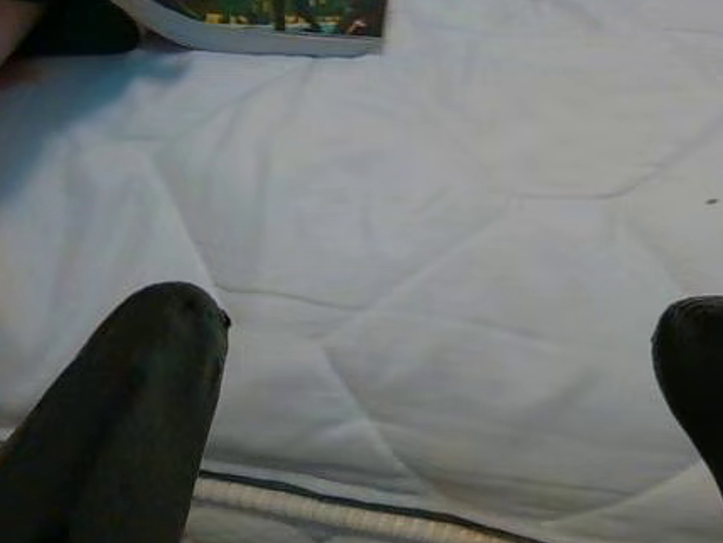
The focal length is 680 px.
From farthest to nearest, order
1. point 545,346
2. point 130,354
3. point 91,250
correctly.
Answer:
point 91,250 → point 545,346 → point 130,354

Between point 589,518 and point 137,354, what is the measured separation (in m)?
0.222

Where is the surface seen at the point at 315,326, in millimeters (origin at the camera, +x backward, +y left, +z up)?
(-259, 17, -21)

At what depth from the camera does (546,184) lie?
263 millimetres

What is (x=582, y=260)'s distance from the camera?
0.815ft

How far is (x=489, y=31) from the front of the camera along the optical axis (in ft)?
1.033

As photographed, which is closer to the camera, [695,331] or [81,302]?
[695,331]

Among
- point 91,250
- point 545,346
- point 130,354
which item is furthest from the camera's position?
point 91,250

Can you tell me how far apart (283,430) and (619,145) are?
0.172 meters

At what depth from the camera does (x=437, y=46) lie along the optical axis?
12.29 inches

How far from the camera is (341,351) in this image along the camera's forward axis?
25.6 centimetres

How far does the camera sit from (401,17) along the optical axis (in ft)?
1.072

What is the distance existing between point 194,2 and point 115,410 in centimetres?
28.3

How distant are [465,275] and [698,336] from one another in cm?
16.4

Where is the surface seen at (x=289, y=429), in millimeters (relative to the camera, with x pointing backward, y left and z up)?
(-264, 27, -60)

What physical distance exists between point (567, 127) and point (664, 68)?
0.057 m

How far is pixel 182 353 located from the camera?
0.088 meters

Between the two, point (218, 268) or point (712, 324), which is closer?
point (712, 324)

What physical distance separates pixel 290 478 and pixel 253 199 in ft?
0.367

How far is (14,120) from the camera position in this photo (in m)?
0.310

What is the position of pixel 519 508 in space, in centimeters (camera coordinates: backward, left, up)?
(-25.8, -6.0, -9.0)

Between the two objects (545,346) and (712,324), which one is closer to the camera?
(712,324)

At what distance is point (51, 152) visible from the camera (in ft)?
0.987
